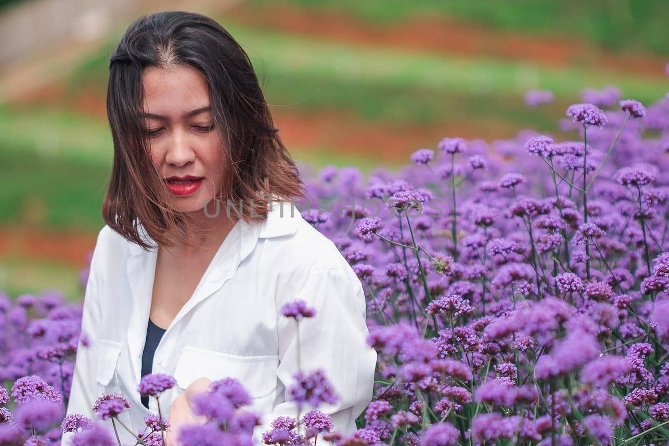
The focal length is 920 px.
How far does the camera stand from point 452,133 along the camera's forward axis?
10.6m

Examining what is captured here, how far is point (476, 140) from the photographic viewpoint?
153 inches

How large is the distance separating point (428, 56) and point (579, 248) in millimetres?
10614

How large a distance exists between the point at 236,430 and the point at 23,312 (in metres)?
2.23

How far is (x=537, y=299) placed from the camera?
8.46 feet

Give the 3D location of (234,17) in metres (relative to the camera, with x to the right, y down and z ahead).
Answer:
(-1.52, -3.11, 13.87)

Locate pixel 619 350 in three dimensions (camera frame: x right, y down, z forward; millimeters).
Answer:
(762, 341, 2471)

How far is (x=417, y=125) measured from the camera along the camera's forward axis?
10956 millimetres

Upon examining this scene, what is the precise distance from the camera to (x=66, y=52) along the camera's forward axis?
48.4ft

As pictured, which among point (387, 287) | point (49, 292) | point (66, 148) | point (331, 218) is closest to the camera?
point (387, 287)

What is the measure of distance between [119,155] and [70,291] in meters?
5.80

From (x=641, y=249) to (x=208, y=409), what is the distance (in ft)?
5.82

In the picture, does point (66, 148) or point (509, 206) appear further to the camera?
point (66, 148)

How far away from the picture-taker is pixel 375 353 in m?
2.25

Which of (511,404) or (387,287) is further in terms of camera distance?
(387,287)

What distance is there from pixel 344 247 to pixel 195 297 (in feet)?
2.71

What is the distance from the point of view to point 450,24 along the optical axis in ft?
44.2

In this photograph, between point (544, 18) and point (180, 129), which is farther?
point (544, 18)

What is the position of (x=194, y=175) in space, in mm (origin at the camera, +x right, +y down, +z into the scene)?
(-356, -121, 2335)

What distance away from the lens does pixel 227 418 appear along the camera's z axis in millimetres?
1565

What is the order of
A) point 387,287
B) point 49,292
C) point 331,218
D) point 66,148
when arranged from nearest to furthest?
point 387,287 → point 331,218 → point 49,292 → point 66,148

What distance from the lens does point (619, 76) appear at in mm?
11974

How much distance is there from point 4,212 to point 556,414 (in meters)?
8.96
